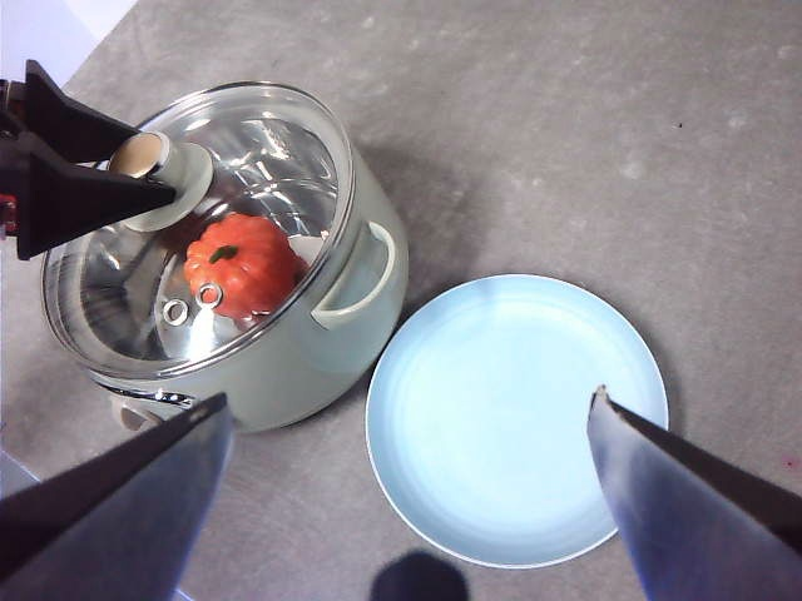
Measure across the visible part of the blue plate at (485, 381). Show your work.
Real span ≈ 19.7 cm
Edges: (446, 550), (575, 286)
Span in pixels = √((575 - 446)² + (550 - 286)²) = 294 px
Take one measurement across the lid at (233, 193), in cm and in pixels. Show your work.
Real span ≈ 23.3 cm
Edges: (102, 372), (307, 94)
Span in pixels = √((307 - 102)² + (372 - 94)²) = 345 px
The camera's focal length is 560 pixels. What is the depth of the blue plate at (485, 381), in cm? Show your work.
Depth = focal length · real span / span in pixels = 560 · 19.7 / 294 = 37.5 cm
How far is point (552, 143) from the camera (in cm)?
49.7
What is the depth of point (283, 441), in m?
0.445
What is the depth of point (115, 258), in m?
0.431
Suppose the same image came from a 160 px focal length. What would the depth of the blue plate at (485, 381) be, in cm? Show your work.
Depth = focal length · real span / span in pixels = 160 · 19.7 / 294 = 10.7 cm
